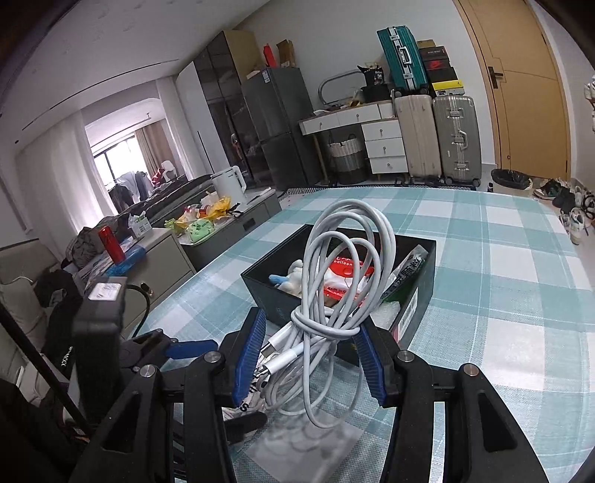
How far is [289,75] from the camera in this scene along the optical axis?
1.855 metres

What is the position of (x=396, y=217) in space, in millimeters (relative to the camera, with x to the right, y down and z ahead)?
(167, -75, 407)

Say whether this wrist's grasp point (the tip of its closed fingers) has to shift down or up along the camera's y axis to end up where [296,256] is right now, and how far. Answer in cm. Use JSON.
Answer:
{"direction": "up", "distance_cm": 3.8}

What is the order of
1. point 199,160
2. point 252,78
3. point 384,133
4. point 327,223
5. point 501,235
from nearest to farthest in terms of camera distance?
1. point 327,223
2. point 501,235
3. point 384,133
4. point 252,78
5. point 199,160

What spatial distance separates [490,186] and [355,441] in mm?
1709

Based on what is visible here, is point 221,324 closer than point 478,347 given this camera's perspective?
No

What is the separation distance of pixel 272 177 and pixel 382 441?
271.6 cm

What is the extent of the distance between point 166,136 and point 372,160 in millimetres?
4311

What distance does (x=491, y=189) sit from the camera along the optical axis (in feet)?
3.705

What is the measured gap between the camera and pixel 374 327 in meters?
0.095

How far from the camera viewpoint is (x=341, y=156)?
6.372ft

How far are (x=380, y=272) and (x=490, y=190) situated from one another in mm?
1667

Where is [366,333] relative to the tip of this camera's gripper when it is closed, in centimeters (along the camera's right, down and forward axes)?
(2.4, -0.4, -3.7)

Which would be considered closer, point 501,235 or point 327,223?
point 327,223

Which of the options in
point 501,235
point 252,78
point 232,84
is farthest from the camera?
point 232,84

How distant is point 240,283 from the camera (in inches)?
14.45

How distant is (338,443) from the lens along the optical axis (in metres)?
0.134

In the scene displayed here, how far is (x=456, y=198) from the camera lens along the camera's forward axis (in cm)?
40.6

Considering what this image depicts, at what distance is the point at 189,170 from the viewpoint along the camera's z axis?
312.7 centimetres

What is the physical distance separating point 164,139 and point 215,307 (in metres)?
5.175

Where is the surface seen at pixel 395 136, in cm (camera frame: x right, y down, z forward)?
(70.6, -98.2, 157.5)

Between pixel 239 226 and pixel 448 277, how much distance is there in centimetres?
96.2

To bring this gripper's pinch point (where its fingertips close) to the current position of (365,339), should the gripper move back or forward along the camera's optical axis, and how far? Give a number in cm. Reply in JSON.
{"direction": "back", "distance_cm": 3.9}

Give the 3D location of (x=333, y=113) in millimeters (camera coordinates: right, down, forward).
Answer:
(216, -1274, 1729)

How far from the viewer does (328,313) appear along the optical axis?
0.113 meters

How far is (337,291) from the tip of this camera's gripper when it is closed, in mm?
104

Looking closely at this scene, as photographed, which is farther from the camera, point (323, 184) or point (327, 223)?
point (323, 184)
